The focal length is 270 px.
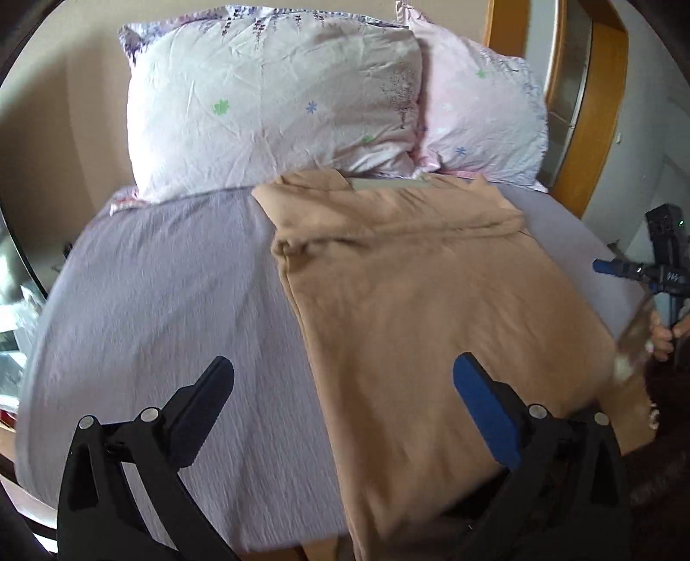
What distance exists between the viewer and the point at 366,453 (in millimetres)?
154

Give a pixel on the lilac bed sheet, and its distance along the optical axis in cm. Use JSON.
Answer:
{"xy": [172, 302], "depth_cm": 23.5}

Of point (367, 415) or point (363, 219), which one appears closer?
point (367, 415)

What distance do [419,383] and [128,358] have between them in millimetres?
264

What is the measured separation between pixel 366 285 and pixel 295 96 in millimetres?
315

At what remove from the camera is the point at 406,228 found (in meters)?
0.354

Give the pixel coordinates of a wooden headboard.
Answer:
(604, 108)

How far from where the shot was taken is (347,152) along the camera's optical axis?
43.0 centimetres

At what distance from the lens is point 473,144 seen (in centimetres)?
48.7

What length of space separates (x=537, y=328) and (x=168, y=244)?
47.7cm

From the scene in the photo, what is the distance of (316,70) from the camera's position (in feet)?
1.073

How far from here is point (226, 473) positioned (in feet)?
0.435

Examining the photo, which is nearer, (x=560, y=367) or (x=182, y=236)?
(x=560, y=367)

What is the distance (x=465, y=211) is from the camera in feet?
1.313

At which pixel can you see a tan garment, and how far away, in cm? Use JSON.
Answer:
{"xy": [423, 311], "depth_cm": 25.2}

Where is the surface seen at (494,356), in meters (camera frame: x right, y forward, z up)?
(0.144, 0.216, -0.073)

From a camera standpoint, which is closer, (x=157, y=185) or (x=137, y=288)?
(x=137, y=288)

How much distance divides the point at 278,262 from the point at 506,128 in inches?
23.30

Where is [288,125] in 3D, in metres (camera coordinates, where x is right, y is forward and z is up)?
(-0.086, 0.360, 0.241)

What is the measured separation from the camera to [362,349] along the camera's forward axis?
21.7 centimetres
